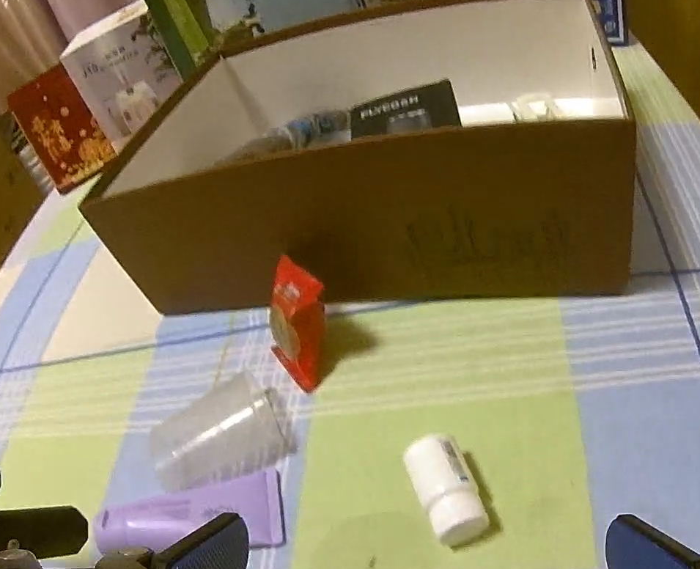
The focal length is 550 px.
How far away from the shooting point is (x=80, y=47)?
548 millimetres

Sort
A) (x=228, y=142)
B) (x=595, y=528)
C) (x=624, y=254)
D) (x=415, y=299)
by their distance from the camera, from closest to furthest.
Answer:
(x=595, y=528), (x=624, y=254), (x=415, y=299), (x=228, y=142)

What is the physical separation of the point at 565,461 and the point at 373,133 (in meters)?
0.256

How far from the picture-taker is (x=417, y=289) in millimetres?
335

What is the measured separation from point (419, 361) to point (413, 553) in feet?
0.374

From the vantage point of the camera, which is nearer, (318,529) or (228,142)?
(318,529)

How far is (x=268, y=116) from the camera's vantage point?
0.551 m

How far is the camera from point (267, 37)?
1.578 feet

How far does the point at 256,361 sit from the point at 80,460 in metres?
0.154

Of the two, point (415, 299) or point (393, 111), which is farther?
point (393, 111)

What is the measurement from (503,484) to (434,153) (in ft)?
0.534

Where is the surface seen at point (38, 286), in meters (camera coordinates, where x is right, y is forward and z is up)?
(-0.353, 0.549, 0.014)

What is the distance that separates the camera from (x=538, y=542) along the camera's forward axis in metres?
0.214

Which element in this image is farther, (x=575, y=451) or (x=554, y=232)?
(x=554, y=232)

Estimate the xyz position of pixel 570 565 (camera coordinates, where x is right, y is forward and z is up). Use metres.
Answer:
(0.095, 0.201, -0.121)

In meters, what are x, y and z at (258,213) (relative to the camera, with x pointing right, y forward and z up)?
(-0.054, 0.316, 0.042)

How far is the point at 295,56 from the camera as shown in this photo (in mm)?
490

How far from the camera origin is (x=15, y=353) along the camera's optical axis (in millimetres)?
480

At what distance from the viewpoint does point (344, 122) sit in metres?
0.484

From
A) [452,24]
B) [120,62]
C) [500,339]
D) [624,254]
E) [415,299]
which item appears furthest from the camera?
[120,62]

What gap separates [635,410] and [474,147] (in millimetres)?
153

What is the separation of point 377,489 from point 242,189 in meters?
0.178

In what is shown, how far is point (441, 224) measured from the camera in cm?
29.1
